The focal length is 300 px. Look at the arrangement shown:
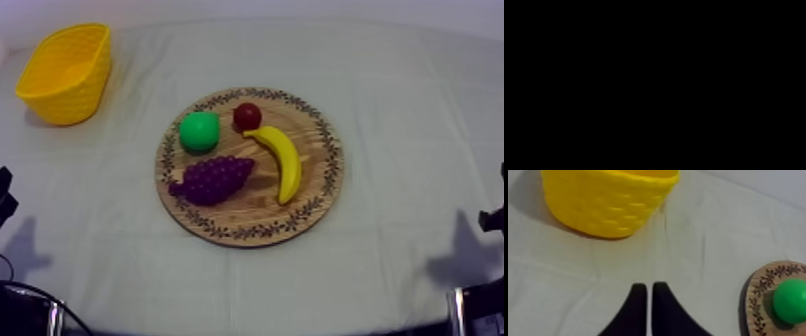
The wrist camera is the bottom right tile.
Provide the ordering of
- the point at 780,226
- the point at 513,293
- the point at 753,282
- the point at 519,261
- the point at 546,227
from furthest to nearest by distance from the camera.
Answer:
the point at 780,226, the point at 753,282, the point at 546,227, the point at 519,261, the point at 513,293

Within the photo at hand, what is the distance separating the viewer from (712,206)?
585 millimetres

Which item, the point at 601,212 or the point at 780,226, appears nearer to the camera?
the point at 601,212

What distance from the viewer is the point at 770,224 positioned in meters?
0.613

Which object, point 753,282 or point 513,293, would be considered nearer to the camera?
point 513,293

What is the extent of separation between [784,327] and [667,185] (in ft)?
0.872

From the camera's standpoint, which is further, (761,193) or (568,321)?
(761,193)

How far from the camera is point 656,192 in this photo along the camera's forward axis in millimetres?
372

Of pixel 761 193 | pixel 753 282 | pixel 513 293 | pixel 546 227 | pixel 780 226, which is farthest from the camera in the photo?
pixel 761 193

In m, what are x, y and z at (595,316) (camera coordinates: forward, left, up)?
(0.329, 0.070, -0.074)

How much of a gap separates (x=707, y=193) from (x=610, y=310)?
0.371 m

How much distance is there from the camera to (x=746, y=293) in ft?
1.376

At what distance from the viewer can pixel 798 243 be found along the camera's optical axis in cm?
59.6

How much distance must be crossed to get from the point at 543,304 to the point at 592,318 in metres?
0.060

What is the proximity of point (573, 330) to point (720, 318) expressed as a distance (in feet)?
0.627

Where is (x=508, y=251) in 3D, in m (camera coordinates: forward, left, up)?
(0.349, 0.193, 0.001)

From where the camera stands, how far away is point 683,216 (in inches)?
20.86

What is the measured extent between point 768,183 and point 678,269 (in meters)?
0.411

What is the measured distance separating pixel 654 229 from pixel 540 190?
201 mm

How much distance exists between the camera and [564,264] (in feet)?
1.211

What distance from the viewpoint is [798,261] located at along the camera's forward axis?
541 millimetres

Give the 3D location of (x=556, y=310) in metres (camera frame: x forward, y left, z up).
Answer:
(0.316, 0.114, -0.066)

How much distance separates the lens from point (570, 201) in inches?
14.50
